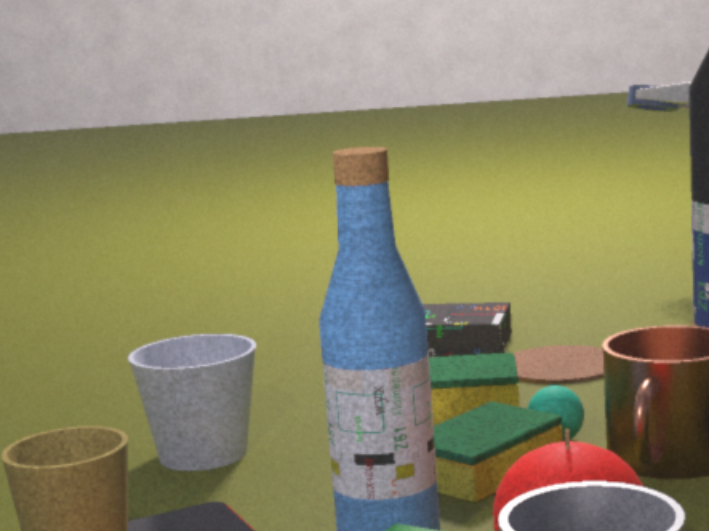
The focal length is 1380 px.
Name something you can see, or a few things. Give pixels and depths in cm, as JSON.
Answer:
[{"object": "mug", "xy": [674, 400], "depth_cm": 85.4}, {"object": "cup", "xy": [71, 493], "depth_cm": 71.6}]

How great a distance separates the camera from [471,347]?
117.4 cm

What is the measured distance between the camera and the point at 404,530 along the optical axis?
66.1 cm

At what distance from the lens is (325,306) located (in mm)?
765

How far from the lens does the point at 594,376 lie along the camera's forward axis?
1083 millimetres

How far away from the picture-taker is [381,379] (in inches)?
29.57

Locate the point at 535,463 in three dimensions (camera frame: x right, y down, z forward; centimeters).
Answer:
(9.4, 10.2, 71.1)

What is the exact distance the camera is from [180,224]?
76.90 inches

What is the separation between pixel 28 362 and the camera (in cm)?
127.7

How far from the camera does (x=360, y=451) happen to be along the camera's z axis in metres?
0.762

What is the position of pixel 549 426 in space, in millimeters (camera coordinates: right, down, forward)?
(128, 105, 900)
